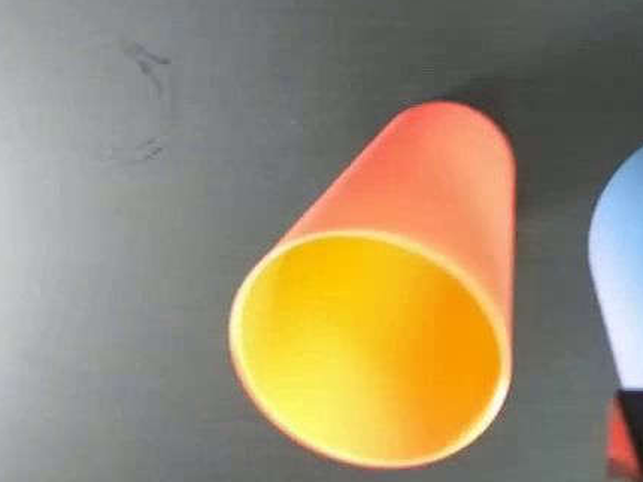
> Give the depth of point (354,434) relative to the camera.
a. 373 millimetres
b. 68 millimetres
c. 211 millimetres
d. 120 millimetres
a
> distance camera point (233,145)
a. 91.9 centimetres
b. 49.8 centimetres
b
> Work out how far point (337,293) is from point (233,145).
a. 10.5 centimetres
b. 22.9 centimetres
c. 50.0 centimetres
a
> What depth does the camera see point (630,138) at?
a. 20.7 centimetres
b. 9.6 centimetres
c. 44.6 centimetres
c
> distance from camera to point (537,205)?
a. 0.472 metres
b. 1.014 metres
a
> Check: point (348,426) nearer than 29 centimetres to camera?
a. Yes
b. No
b
